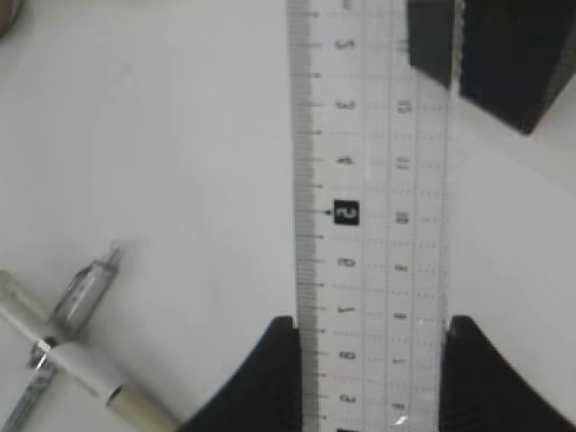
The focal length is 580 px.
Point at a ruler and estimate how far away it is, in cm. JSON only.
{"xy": [370, 119], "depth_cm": 10.3}
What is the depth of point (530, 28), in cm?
20.6
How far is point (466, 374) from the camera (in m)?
0.092
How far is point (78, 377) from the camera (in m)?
0.246
